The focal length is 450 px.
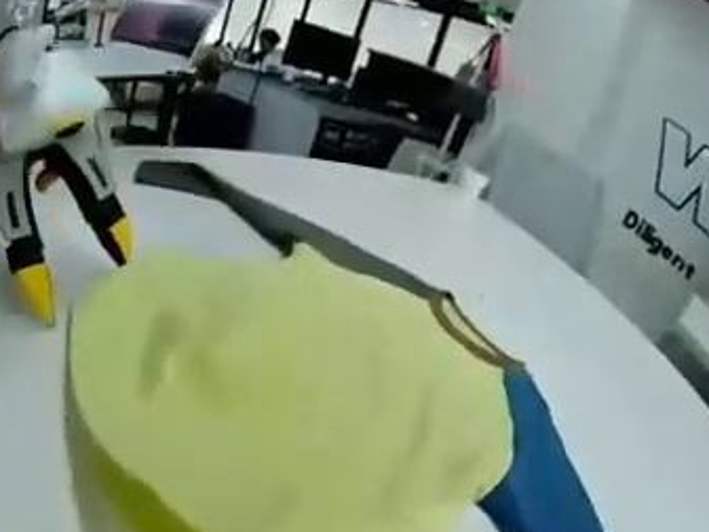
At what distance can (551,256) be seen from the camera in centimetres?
104.6

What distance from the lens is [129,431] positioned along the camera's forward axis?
0.220 metres

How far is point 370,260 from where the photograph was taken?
21.81 inches

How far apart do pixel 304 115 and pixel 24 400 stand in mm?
2309

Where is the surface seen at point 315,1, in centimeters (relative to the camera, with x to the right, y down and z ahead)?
(-26.0, -320.9, 468.8)

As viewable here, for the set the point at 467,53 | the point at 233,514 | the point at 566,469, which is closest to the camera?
the point at 233,514

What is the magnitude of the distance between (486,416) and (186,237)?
1.118 feet

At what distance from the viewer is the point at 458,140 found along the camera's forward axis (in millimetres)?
2758

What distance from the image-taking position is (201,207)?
52.1 centimetres

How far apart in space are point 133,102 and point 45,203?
392.7cm

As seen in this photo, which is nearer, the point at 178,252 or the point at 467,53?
the point at 178,252

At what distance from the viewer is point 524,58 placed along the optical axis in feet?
8.007

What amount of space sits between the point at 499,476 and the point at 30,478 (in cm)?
31.8

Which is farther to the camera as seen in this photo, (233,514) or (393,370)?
(393,370)

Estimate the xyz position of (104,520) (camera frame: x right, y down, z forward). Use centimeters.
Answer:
(-12.1, 12.4, 16.9)

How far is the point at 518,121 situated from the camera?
2535 millimetres

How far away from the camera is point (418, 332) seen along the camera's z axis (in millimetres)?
438

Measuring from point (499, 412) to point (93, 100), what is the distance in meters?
0.398

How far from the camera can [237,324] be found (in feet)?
1.106

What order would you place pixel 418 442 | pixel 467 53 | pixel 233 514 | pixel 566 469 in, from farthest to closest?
pixel 467 53
pixel 566 469
pixel 418 442
pixel 233 514

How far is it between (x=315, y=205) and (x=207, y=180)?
16.1 cm

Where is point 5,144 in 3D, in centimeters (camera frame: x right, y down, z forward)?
(-20.7, -9.1, 21.1)

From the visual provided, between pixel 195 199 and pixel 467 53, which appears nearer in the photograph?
pixel 195 199
